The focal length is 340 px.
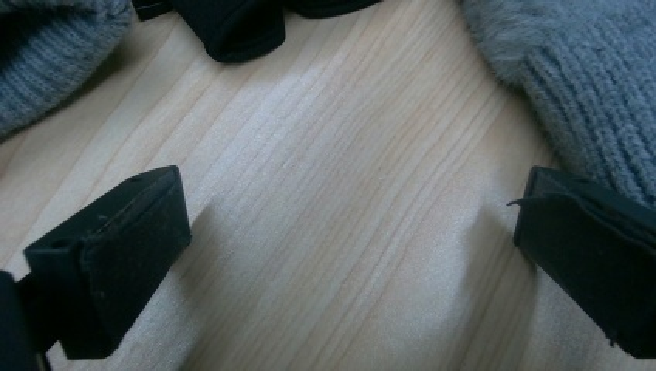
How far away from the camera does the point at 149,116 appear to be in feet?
0.36

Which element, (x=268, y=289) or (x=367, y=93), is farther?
(x=367, y=93)

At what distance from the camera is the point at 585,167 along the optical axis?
0.294 ft

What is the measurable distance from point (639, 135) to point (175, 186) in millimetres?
111

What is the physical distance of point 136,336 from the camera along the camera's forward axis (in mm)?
85

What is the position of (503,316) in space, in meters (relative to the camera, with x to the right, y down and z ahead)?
(0.046, 0.034, 0.088)

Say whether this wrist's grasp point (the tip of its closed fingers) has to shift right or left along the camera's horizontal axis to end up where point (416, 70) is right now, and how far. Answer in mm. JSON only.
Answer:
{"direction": "right", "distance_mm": 21}

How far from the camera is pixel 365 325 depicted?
8.7 cm

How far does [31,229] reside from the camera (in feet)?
0.31

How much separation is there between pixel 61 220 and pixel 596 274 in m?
0.13

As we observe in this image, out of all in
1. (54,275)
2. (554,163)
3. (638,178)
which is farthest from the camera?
(554,163)

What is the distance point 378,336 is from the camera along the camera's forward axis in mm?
86

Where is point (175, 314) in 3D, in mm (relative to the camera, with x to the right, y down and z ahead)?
(-40, 34, 88)

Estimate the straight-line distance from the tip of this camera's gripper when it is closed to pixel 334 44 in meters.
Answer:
0.06

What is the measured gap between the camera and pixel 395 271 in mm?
92

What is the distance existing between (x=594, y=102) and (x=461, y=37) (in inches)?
2.11

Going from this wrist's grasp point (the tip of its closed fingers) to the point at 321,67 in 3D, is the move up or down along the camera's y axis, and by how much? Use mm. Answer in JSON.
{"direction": "up", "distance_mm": 43}

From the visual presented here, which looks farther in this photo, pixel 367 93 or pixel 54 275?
pixel 367 93

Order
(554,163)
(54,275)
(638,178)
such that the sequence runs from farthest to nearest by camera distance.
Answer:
(554,163) > (638,178) > (54,275)

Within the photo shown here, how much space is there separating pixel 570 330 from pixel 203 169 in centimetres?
11.1

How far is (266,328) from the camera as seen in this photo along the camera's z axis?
8.7cm

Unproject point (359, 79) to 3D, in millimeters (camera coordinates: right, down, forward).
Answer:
(11, -37, 116)

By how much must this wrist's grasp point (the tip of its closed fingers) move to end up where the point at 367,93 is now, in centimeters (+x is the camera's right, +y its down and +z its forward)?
(0.3, -3.3, 0.2)

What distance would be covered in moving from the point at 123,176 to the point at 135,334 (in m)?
0.05

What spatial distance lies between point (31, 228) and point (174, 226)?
2.08 inches

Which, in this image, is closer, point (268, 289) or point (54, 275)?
point (54, 275)

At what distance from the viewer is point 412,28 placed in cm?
12.4
